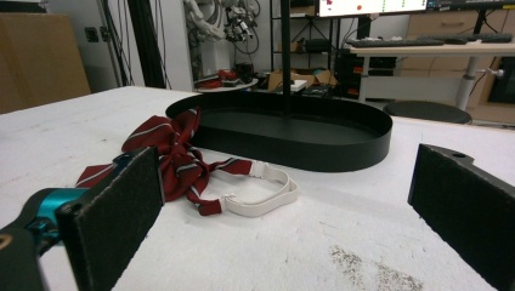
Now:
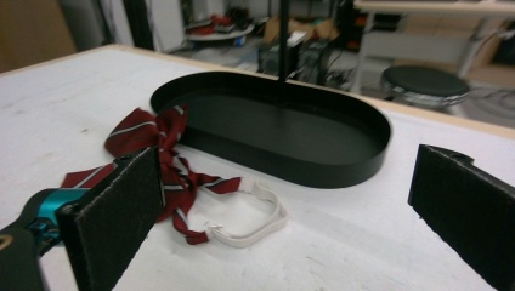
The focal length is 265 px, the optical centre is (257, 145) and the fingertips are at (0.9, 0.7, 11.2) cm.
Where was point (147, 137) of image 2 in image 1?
[163, 136]
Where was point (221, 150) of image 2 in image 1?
[232, 148]
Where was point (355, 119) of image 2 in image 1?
[357, 123]
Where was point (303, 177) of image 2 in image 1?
[311, 163]
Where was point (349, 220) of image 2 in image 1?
[358, 194]
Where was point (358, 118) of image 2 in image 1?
[360, 122]
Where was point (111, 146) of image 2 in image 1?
[128, 146]
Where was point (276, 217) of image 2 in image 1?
[287, 189]
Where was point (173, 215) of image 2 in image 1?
[187, 193]
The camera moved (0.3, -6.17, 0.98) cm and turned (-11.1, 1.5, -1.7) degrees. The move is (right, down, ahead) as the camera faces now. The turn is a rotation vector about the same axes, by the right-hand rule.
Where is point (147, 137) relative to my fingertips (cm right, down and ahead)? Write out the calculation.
In image 1: (163, 136)
Lens distortion: small
Corrected for the turn = (163, 136) rotated by (11.1, -1.5, 1.7) degrees = (154, 80)
Disparity in y = 80 - 137 = -57 px
Pixels from centre = 80 - 145 = -65 px
Depth = (focal length × move down - pixels from centre × move ahead) / disparity = (265 × (-6.17) - (-65) × 0.98) / (-57) = (-1635.05 - (-63.7)) / (-57) = -1571.35 / (-57) = 27.6 cm
Right of the camera = (x - centre x) × depth / focal length = (147 - 257) × 27.6 / 265 = -11.5 cm
Down from the camera = (y - centre y) × depth / focal length = (137 - 145) × 27.6 / 265 = -0.8 cm
From the fingertips = (right, down, depth) - fingertips = (-11.5, -0.8, 27.6) - (0.9, 0.7, 11.2) = (-12.4, -1.5, 16.4) cm
Would closing now pinch that exact spot? no
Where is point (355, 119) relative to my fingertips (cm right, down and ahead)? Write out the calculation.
In image 1: (357, 123)
Lens distortion: small
Corrected for the turn = (357, 123) rotated by (11.1, -1.5, 1.7) degrees = (354, 73)
Disparity in y = 73 - 119 = -46 px
Pixels from centre = 73 - 145 = -72 px
Depth = (focal length × move down - pixels from centre × move ahead) / disparity = (265 × (-6.17) - (-72) × 0.98) / (-46) = (-1635.05 - (-70.56)) / (-46) = -1564.49 / (-46) = 34.0 cm
Right of the camera = (x - centre x) × depth / focal length = (355 - 257) × 34.0 / 265 = 12.6 cm
Down from the camera = (y - centre y) × depth / focal length = (119 - 145) × 34.0 / 265 = -3.3 cm
From the fingertips = (right, down, depth) - fingertips = (12.6, -3.3, 34.0) - (0.9, 0.7, 11.2) = (11.7, -4.0, 22.8) cm
Would closing now pinch that exact spot? no
